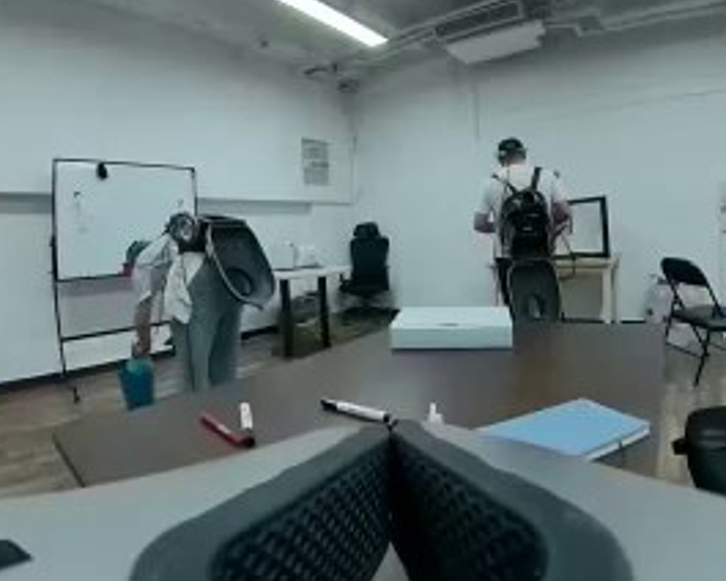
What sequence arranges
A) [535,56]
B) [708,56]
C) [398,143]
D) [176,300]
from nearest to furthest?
[176,300] → [708,56] → [535,56] → [398,143]

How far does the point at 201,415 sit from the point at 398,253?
4.451 metres

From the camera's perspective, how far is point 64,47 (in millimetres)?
2647

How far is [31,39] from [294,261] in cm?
307.7

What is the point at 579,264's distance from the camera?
112.34 inches

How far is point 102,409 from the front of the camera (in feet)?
8.472

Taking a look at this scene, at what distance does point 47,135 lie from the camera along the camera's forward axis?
268.9cm

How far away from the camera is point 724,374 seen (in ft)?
7.144

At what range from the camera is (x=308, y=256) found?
13.810 ft

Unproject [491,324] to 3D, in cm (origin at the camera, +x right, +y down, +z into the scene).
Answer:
(33.4, 9.5, 105.7)

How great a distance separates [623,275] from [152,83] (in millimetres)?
4687

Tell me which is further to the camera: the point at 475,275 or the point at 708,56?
the point at 475,275

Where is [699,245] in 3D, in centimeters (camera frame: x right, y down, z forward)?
(289.3, -29.2, 290.8)

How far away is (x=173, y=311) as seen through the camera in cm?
193.3

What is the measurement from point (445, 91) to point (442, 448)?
495.9 centimetres

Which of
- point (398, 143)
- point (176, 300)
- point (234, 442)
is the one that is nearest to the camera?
point (234, 442)

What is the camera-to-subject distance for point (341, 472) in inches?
3.73

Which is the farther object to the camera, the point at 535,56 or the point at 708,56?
the point at 535,56

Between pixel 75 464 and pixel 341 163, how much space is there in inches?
200.06

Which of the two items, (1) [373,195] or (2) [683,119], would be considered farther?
(1) [373,195]

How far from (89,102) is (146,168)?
29.09 inches

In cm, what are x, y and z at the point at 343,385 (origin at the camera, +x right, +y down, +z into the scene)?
(-4.1, 19.9, 87.4)

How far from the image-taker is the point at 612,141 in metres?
3.275
